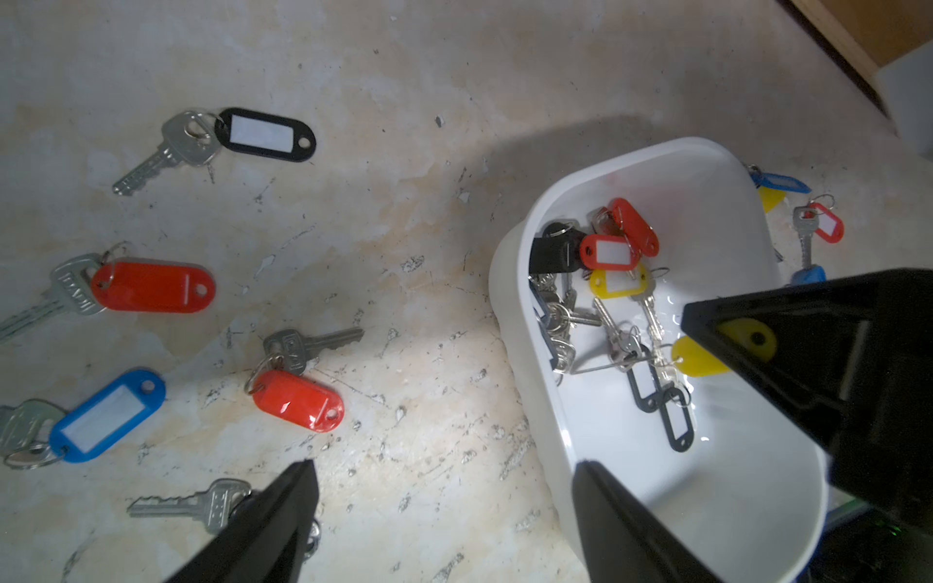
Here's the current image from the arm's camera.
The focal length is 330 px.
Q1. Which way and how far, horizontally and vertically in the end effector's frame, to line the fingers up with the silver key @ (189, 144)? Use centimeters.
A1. left 13.7 cm, up 7.6 cm

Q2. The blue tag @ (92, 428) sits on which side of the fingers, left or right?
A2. left

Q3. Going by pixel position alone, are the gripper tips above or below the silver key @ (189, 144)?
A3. below

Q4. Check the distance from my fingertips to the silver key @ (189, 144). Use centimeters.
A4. 19.7 cm

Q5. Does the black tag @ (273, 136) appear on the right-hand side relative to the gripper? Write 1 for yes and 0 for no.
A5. 0

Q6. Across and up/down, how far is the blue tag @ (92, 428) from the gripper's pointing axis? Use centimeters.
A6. left 17.1 cm, down 3.4 cm

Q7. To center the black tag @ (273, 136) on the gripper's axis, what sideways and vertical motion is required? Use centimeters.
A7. left 9.9 cm, up 7.8 cm

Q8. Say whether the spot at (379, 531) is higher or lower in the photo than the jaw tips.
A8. lower

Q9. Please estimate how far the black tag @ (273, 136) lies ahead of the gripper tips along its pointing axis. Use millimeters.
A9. 132 mm

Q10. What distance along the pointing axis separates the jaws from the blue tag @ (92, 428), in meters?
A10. 0.047 m

